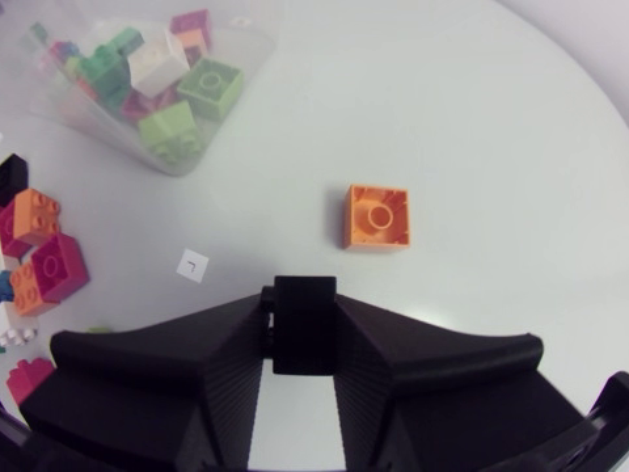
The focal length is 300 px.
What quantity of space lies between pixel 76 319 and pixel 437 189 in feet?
0.817

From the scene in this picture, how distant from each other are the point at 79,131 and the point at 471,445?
0.267 m

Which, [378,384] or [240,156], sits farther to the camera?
[240,156]

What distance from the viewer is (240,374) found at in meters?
0.065

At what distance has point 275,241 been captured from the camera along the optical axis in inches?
6.46

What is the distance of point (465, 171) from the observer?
186 millimetres

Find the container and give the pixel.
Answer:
[64,98]

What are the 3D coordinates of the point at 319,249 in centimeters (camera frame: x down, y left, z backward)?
(0.8, -0.3, -16.5)

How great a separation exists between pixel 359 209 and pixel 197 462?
14.3 cm

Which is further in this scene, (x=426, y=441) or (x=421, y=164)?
(x=421, y=164)

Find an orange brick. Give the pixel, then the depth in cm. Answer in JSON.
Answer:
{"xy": [378, 216], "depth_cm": 15.8}

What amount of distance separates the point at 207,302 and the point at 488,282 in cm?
17.2

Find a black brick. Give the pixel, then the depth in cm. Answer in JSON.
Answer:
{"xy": [304, 321], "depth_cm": 9.1}

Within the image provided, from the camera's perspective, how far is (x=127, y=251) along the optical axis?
0.507ft

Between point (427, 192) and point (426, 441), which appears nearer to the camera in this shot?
point (426, 441)

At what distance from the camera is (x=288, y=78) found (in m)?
0.191

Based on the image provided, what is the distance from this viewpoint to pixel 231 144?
175mm

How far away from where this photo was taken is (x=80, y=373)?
37mm

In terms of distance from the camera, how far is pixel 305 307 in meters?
0.091

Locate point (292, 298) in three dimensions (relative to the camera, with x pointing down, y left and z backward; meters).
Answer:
(0.019, 0.007, -0.092)
